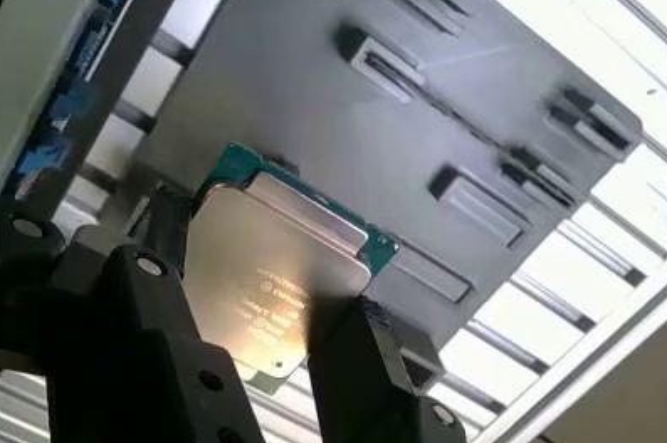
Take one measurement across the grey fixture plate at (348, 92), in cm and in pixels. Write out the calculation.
Actual span ≈ 21.6 cm
Endpoints: (221, 11), (557, 224)
Span in pixels = √((557 - 221)² + (224 - 11)²) = 398 px
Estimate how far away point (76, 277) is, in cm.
10.5
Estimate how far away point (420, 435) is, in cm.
10.8
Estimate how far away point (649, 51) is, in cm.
33.5
